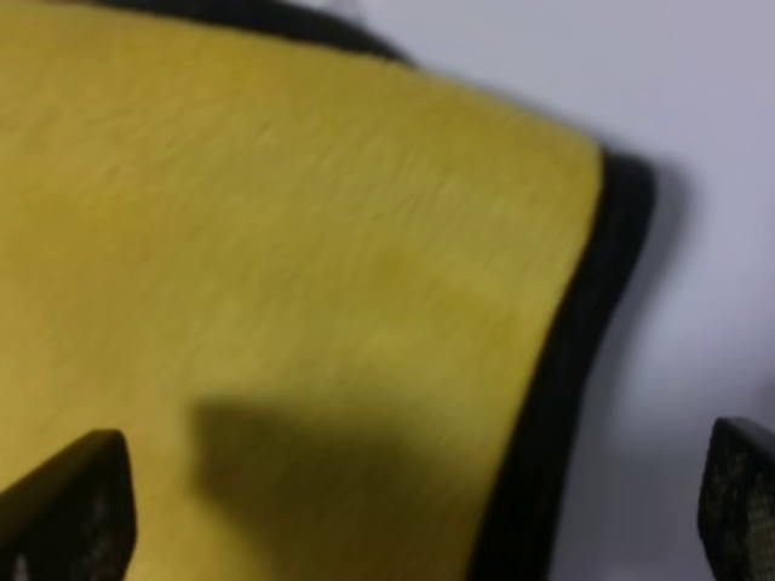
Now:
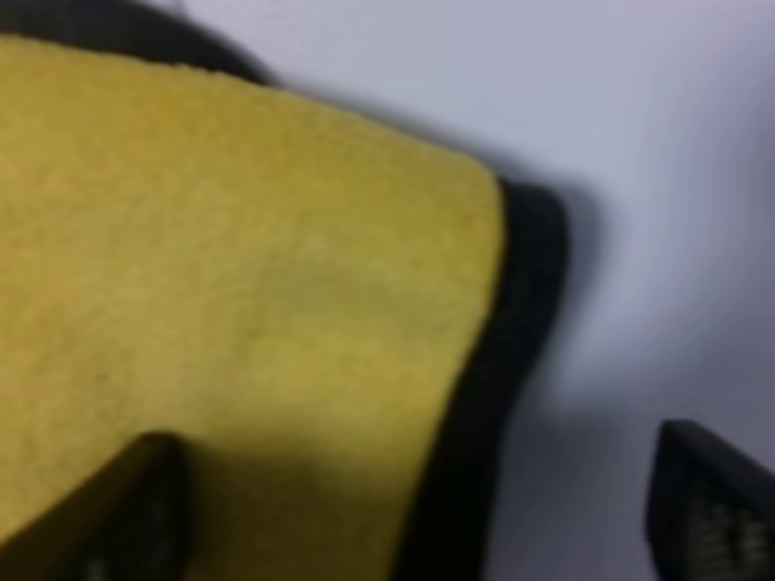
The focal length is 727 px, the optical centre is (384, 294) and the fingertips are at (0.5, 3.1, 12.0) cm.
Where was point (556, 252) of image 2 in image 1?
[643, 209]
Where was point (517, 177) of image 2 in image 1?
[617, 148]
